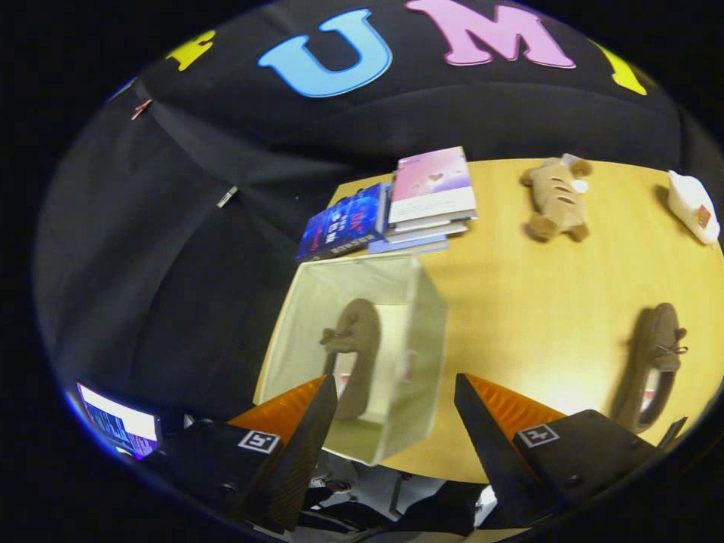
The Euclidean distance from the bench @ 532,302 to the open storage box @ 427,332 measures 7.6 inches.
In camera coordinates, the spot at 334,157 has a depth of 30.0 inches.
The spot at 505,301 has a depth from the camera of 13.8 inches.
